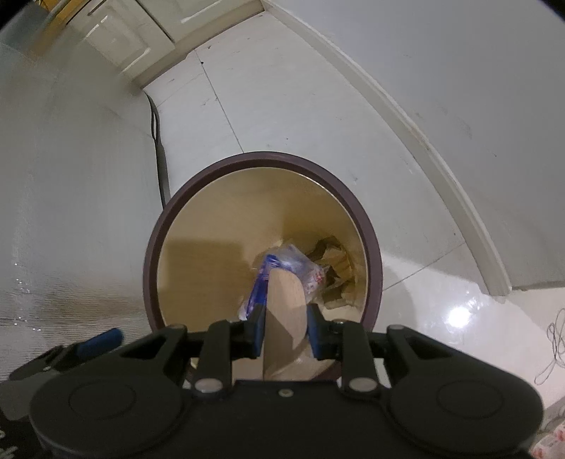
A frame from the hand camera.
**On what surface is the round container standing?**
A white tiled floor

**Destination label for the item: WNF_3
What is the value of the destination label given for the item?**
The destination label for the item is WNF_3.

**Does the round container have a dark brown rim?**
Yes, the round container has a dark brown rim.

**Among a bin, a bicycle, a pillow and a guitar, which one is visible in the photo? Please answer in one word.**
Bin

**In terms of depth, which comes first from the camera: the point at column 286, row 314 or the baseboard at column 441, row 169? Tell me briefly.**
Pretty sure it's the point at column 286, row 314.

